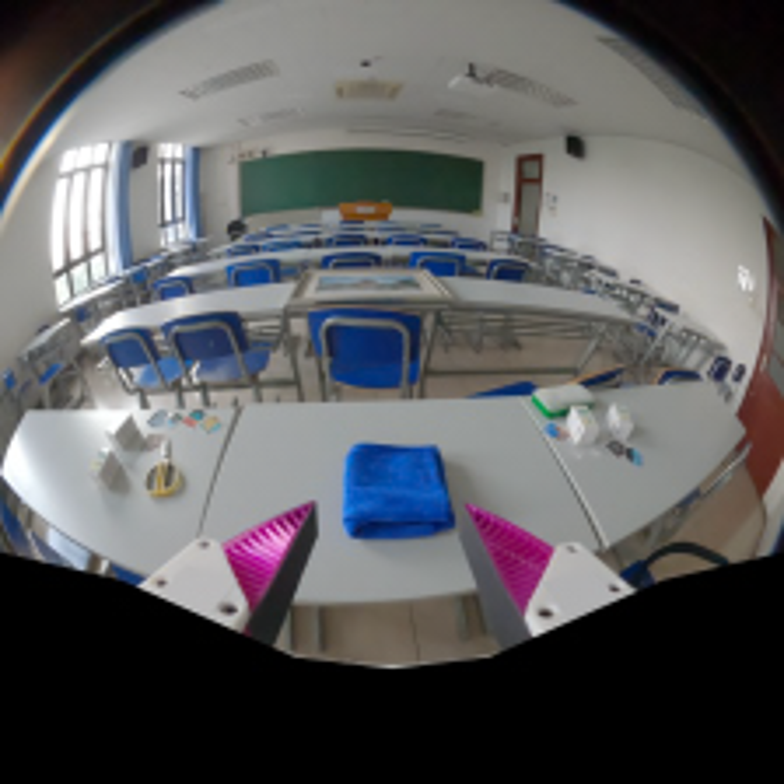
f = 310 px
depth of the blue towel near <386, 491>
A rough figure will do. Reply in plain English.
40 cm, roughly.
The green chalkboard near <327, 176> from the blue towel near <386, 491>, distance? A rough figure will do. Reply in plain English.
I'd say 705 cm.
Does a 10 cm opening suffice to grasp the blue towel near <386, 491> across its width? (yes/no)
no
Camera distance of the green chalkboard near <327, 176>? A rough figure will do. Reply in plain English.
Around 536 cm.
